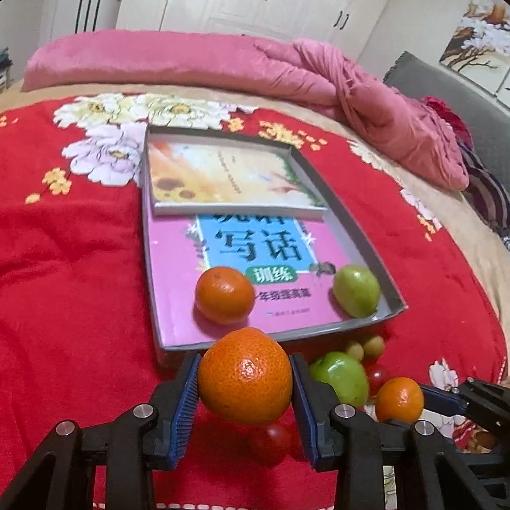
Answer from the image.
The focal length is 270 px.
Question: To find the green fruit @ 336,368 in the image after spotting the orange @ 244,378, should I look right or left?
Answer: Right

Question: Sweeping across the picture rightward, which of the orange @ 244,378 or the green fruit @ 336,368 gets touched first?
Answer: The orange

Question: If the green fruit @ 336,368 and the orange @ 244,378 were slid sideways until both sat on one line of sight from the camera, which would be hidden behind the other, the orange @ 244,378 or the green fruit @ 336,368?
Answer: The green fruit

